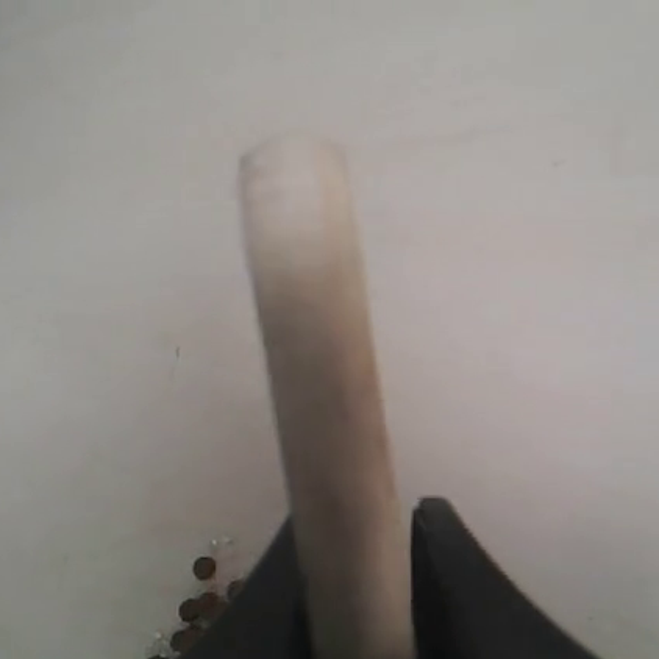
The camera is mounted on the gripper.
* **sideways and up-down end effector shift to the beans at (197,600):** 5.4 centimeters left, 9.8 centimeters down
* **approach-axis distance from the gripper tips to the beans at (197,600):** 11.4 centimeters
